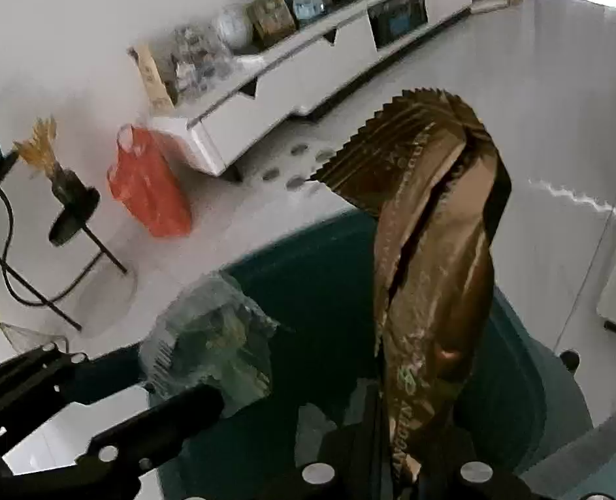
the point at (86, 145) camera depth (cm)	134
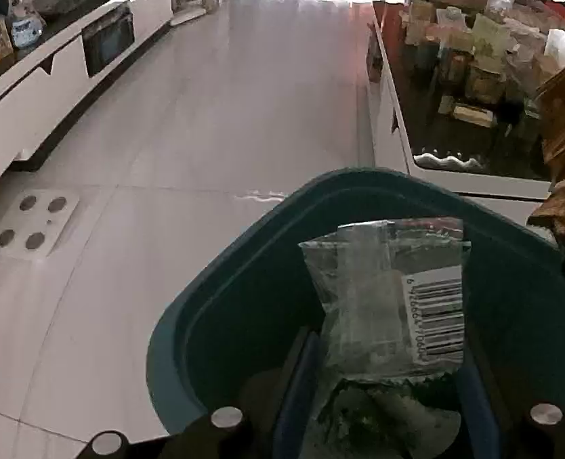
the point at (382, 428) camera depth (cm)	29
